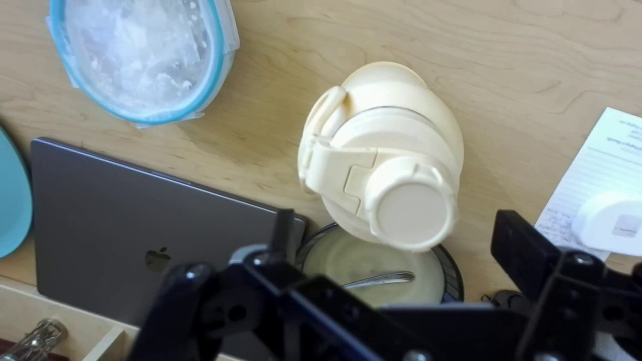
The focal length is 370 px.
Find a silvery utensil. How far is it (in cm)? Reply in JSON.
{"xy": [381, 279], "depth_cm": 45.3}
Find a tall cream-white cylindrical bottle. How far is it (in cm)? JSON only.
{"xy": [388, 151], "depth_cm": 16.9}
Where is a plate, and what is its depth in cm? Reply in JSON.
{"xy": [12, 195], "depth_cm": 49.2}
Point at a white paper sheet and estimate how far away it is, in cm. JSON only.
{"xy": [602, 165], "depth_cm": 39.0}
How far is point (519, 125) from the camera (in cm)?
38.8
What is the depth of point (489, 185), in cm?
41.6
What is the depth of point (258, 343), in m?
0.521
